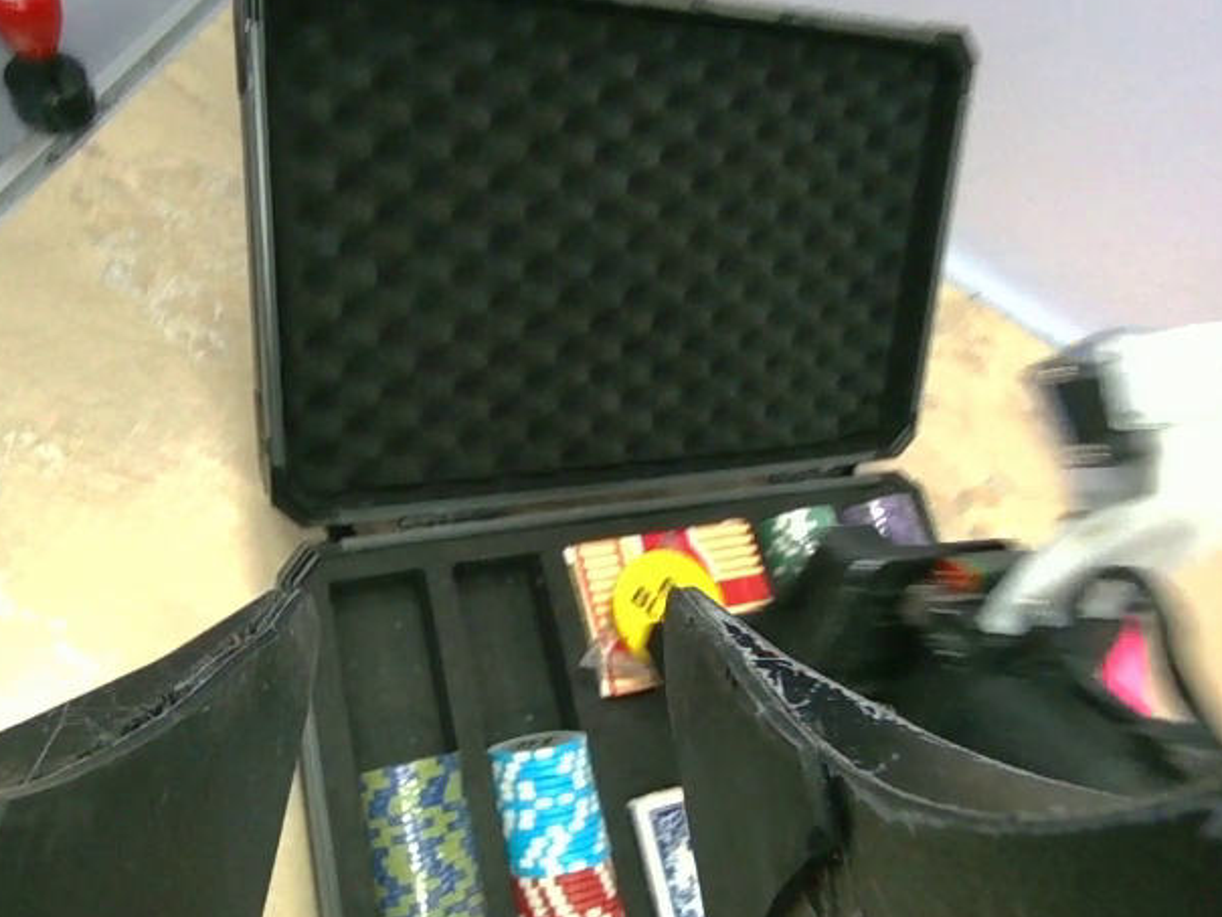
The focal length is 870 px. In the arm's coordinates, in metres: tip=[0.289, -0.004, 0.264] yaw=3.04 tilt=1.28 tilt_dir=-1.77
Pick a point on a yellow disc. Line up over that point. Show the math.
Yellow disc: pixel (648, 565)
Spot straight below the gripper: (336, 747)
Error right in the picture ≈ 0.123 m
Error up in the picture ≈ 0.078 m
Picture right, in the arm's axes = (cos(yaw), sin(yaw)) = (cos(3.04), sin(3.04)) = (-0.995, 0.101)
Picture up, in the arm's axes = (-sin(yaw), cos(yaw)) = (-0.101, -0.995)
Move = error right · picture right + error up · picture up = 0.123 · (-0.995, 0.101) + 0.078 · (-0.101, -0.995) = (-0.130, -0.065) m
New position = tip + move = (0.289, -0.004) + (-0.130, -0.065) = (0.159, -0.069) m
Length of the move = √((-0.130)² + (-0.065)²) = 0.145 m
Lined up before the move (within 0.02 m)? 0.145 ≥ 0.02, so no
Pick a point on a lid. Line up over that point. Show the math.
Lid: pixel (599, 189)
Spot straight below the gripper: (336, 747)
Error right in the picture ≈ 0.082 m
Error up in the picture ≈ 0.228 m
Picture right, in the arm's axes = (cos(yaw), sin(yaw)) = (cos(3.04), sin(3.04)) = (-0.995, 0.101)
Picture up, in the arm's axes = (-sin(yaw), cos(yaw)) = (-0.101, -0.995)
Move = error right · picture right + error up · picture up = 0.082 · (-0.995, 0.101) + 0.228 · (-0.101, -0.995) = (-0.105, -0.219) m
New position = tip + move = (0.289, -0.004) + (-0.105, -0.219) = (0.184, -0.223) m
Length of the move = √((-0.105)² + (-0.219)²) = 0.243 m
Lined up before the move (within 0.02 m)? 0.243 ≥ 0.02, so no
